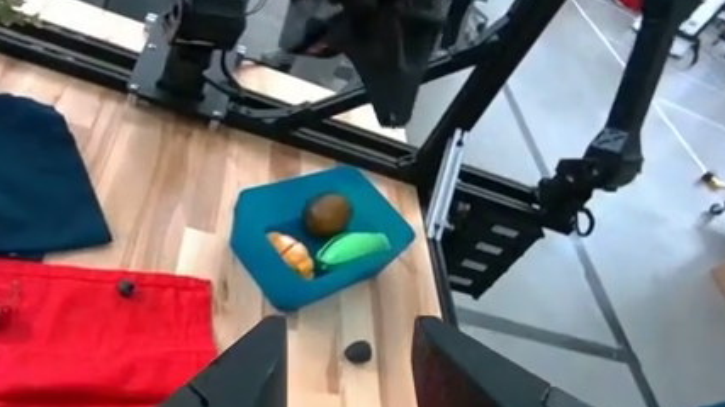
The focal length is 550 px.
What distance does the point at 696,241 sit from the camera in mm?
3482

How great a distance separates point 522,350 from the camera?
2.066 meters

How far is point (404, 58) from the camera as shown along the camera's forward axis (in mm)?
411

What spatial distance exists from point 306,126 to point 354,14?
1.239 feet

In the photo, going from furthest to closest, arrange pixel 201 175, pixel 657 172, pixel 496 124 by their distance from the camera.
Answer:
pixel 657 172 → pixel 496 124 → pixel 201 175

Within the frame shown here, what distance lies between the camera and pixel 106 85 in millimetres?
691

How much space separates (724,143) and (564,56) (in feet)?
4.643

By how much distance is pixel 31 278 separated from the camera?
17.92 inches

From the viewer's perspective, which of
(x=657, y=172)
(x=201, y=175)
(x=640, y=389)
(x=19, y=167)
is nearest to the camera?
(x=19, y=167)

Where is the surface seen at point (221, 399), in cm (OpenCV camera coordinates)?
(-1.8, 2.5, 6.7)

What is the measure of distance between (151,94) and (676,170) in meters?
4.320

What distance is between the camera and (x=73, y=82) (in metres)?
0.670

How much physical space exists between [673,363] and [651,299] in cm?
38.9

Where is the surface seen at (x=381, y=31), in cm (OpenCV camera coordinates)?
(1.2, -11.9, 39.7)

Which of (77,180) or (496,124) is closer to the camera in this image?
(77,180)

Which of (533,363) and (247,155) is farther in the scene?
(533,363)

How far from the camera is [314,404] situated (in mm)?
501

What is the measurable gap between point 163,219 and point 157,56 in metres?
0.268

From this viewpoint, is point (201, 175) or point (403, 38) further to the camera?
point (201, 175)

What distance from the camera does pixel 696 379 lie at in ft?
8.034

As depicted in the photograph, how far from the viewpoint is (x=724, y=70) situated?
583.0cm

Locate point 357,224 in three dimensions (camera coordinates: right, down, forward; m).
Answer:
(-0.008, 0.026, 0.665)

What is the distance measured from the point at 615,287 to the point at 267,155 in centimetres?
240.8
